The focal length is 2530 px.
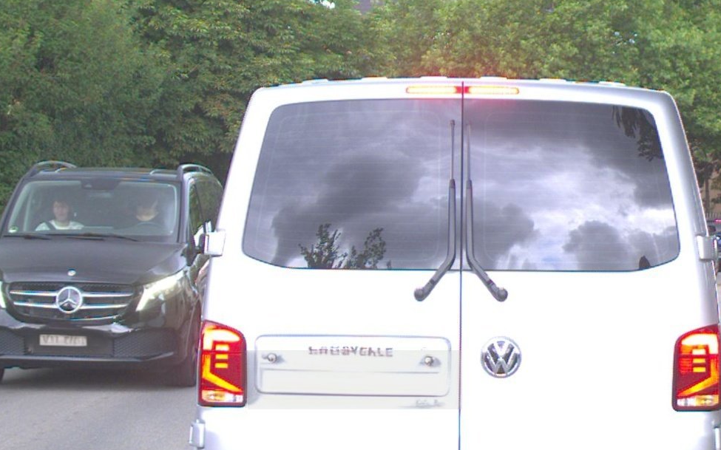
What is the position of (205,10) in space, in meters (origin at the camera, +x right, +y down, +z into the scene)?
(-3.32, -4.58, 54.69)

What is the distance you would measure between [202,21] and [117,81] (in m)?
7.66

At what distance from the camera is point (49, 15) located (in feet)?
140

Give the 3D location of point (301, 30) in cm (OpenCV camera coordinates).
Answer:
(-130, -427, 5616)

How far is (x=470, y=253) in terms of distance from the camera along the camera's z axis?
823 centimetres

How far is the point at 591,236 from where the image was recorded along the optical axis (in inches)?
328

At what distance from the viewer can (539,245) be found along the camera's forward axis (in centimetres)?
831

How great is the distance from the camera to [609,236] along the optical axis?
8.26 meters

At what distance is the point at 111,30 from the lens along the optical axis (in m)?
43.6

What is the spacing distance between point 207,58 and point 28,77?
11.8m

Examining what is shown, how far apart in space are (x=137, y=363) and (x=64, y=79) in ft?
71.6

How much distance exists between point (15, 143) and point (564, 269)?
35287mm

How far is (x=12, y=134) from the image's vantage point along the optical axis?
42.8m

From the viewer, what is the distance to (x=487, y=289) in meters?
8.30

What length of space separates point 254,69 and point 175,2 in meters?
2.63

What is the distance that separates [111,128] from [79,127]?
13.8 ft

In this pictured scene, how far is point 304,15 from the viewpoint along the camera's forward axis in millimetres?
56585

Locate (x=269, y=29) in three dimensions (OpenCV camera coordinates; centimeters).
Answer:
(-200, -428, 5617)
